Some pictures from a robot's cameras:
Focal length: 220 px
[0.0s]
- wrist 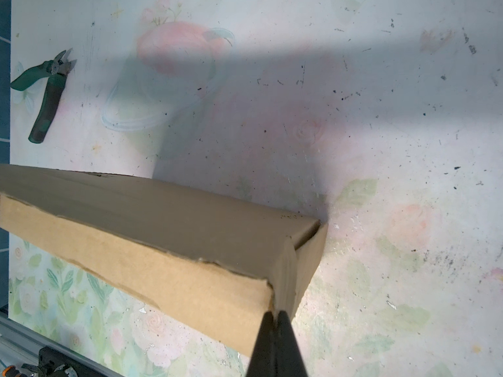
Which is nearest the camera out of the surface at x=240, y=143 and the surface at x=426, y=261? the surface at x=426, y=261
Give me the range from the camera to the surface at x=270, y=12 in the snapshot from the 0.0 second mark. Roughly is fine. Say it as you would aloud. twelve inches
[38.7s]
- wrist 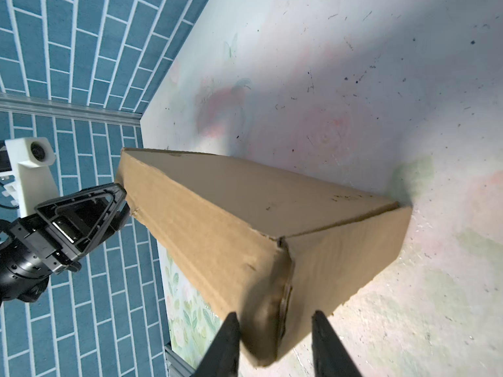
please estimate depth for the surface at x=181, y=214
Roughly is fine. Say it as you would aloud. six inches
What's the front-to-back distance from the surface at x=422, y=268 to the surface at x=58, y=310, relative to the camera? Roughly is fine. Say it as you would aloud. eighteen inches
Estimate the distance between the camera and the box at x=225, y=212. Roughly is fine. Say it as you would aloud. four inches
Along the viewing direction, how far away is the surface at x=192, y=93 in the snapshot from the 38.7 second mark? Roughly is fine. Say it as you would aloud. nineteen inches
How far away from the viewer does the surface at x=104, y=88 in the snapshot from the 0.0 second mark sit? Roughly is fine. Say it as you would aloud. seventeen inches
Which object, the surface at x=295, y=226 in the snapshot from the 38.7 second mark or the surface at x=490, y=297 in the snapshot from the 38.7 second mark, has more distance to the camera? the surface at x=490, y=297 in the snapshot from the 38.7 second mark
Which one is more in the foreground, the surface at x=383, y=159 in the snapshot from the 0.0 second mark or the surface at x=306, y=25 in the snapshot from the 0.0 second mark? the surface at x=383, y=159 in the snapshot from the 0.0 second mark
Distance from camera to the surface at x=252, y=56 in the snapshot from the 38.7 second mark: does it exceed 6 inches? yes
